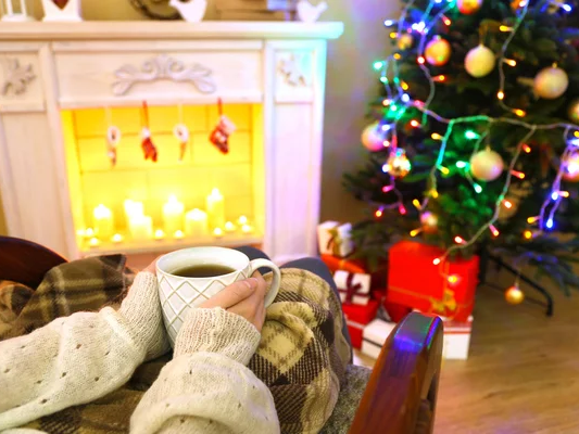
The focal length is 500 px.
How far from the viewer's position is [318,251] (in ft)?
6.78

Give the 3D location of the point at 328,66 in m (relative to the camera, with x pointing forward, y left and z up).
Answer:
(2.14, -0.17, 0.65)

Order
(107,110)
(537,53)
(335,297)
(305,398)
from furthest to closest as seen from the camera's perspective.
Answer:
(107,110)
(537,53)
(335,297)
(305,398)

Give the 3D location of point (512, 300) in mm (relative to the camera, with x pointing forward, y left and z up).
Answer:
(1633, -728, -272)

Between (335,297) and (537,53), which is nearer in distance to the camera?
(335,297)

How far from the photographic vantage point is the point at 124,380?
572 mm

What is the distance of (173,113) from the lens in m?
1.99

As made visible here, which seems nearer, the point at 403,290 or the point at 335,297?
the point at 335,297

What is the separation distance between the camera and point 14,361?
514 mm

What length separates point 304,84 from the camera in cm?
180

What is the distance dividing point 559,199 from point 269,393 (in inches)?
54.4

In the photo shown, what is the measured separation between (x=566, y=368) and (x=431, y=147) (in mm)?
817

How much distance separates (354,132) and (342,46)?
1.24 feet

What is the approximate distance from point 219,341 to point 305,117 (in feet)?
4.63

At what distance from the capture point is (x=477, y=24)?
1.57 metres

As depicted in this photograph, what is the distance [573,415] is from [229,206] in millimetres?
1470

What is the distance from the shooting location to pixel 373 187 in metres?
1.86

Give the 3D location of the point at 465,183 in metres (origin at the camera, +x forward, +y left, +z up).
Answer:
(1.64, -0.58, 0.11)

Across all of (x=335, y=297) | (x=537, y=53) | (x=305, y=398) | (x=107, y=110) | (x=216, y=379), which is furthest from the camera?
(x=107, y=110)

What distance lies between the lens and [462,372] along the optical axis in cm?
156

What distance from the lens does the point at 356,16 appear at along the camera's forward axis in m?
2.11

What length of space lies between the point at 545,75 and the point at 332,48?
940 mm

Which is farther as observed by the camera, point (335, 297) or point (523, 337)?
point (523, 337)
